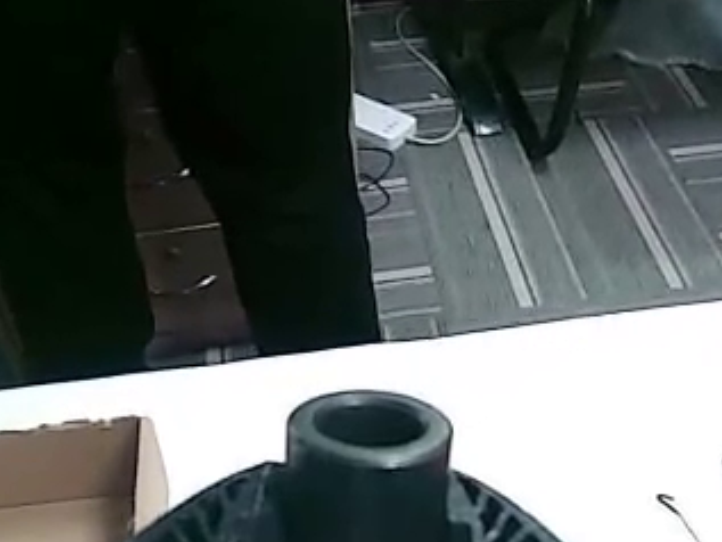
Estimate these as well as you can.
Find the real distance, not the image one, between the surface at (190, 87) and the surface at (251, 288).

245 mm

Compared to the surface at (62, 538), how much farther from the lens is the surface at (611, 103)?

1337 mm

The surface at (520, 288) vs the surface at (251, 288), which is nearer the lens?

The surface at (251, 288)

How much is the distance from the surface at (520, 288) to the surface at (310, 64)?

704 mm

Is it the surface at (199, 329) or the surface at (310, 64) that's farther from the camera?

The surface at (199, 329)

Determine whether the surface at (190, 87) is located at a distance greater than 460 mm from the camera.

Yep

